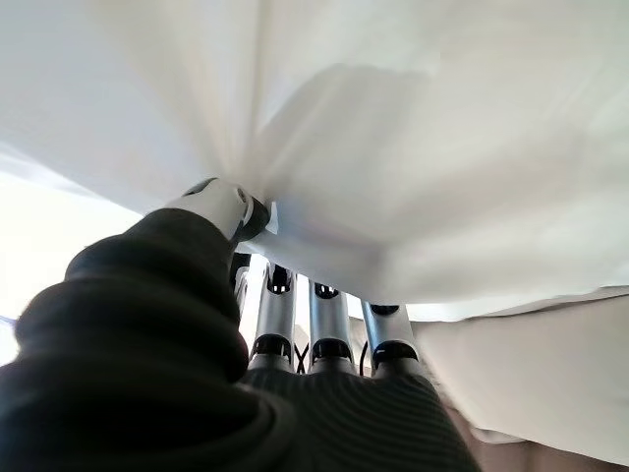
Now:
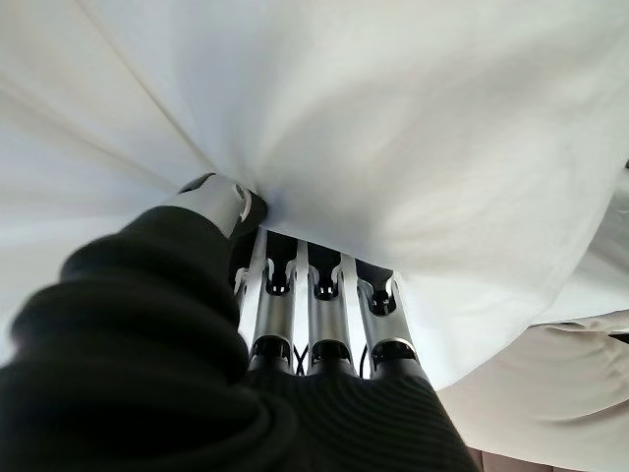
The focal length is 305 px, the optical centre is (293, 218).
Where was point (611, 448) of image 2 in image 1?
out of view
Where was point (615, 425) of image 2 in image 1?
out of view
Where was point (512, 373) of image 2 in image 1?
[620, 344]
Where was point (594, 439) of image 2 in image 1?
out of view
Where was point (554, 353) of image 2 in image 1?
out of view
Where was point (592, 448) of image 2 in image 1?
out of view
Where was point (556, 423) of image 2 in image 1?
out of view
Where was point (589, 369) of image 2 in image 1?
out of view
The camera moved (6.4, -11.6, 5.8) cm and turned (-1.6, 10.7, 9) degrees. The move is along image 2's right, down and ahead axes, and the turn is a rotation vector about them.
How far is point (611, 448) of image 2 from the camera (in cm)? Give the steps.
Same point in image 1: out of view, so can't triangulate
Estimated depth ~ 40.5 cm
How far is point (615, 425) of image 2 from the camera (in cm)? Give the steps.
Same point in image 1: out of view, so can't triangulate
Estimated depth ~ 40.0 cm
